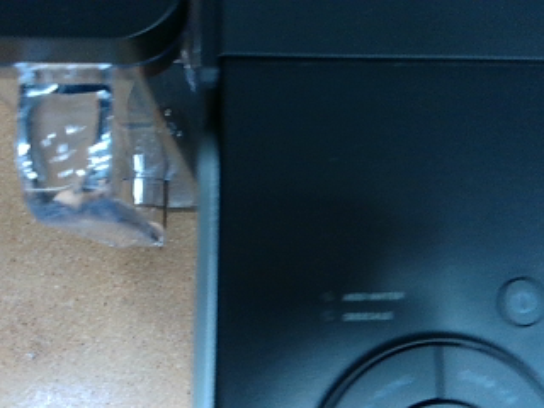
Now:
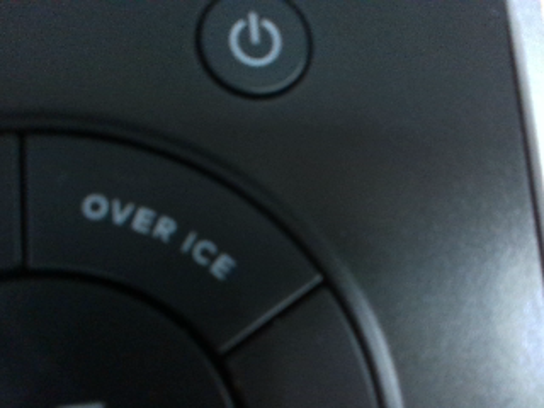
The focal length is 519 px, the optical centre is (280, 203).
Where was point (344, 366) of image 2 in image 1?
out of view
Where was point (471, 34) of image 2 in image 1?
out of view
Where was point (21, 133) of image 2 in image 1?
[439, 344]
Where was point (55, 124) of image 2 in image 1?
[452, 339]
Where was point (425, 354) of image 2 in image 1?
out of view
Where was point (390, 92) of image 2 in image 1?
out of view
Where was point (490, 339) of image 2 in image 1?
out of view
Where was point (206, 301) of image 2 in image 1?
out of view
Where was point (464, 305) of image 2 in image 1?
out of view
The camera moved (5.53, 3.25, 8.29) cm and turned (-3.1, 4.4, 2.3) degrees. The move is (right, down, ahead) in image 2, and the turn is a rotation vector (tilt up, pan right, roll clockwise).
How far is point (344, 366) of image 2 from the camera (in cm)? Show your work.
In image 1: out of view, so can't triangulate
Depth ~ 5.2 cm
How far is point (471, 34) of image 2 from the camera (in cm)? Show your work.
In image 1: out of view, so can't triangulate
Depth ~ 6.1 cm
